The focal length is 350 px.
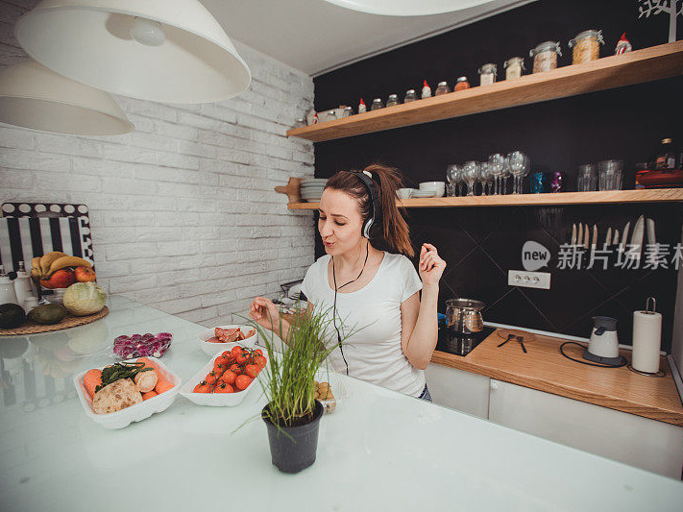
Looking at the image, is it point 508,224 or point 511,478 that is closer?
point 511,478

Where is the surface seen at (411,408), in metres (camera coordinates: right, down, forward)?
(0.15, 0.33, 0.75)

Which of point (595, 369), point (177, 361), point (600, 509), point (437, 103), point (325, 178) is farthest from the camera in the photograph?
point (325, 178)

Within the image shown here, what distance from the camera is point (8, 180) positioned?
1596 mm

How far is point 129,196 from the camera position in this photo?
1.98 metres

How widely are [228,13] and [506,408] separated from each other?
8.53 ft

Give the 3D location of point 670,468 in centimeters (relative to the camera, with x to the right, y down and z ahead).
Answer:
(121, 78, 125)

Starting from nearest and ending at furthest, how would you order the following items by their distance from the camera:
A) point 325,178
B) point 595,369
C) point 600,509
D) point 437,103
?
point 600,509
point 595,369
point 437,103
point 325,178

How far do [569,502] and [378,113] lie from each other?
2.11 m

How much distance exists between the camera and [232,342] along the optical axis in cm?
106

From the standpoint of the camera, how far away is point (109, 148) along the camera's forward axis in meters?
1.88

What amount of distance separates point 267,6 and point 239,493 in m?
2.31

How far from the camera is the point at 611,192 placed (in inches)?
59.1

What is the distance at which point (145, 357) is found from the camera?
96cm

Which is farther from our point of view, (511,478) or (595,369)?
(595,369)

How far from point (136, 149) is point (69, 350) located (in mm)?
1283

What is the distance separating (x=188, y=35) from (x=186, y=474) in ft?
3.22

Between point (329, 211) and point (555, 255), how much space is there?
1.37 m

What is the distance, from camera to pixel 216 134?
2.36 m

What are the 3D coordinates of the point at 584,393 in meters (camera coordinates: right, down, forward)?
(0.98, 0.55, 1.38)

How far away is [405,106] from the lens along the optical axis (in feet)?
6.86

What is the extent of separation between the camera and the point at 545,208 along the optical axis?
1945mm

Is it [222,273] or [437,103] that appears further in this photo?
[222,273]
